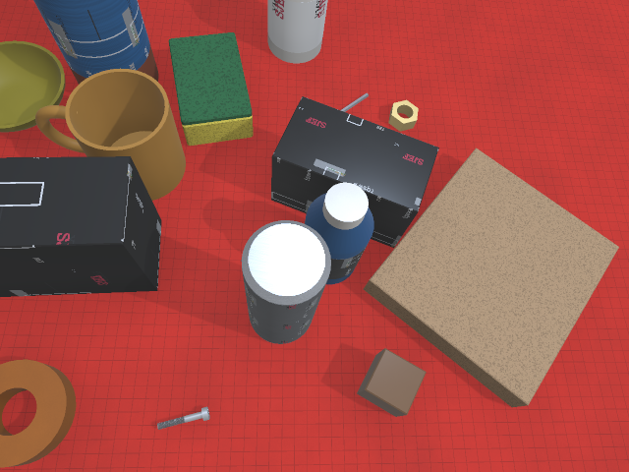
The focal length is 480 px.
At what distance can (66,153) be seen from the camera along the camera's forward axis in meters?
0.44

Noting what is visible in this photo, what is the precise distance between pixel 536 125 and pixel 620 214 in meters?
0.12

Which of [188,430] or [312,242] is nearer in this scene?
[312,242]

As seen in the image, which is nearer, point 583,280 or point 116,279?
point 116,279

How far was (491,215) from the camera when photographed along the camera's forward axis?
0.42 m

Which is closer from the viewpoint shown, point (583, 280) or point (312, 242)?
point (312, 242)

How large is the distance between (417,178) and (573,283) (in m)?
0.17

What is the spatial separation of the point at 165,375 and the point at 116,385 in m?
0.04

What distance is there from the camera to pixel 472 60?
53.2 centimetres

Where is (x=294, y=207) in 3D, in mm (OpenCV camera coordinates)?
(-18, -26, 438)

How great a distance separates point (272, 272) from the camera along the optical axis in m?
0.28

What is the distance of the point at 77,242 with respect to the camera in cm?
30.0

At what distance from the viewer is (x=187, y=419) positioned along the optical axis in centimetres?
35.8

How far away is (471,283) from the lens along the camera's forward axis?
0.40m

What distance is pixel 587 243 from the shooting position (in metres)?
0.42

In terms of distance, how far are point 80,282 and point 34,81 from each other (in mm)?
229

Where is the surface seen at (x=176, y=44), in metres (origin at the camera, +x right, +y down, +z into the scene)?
(-0.130, -0.180, 0.453)
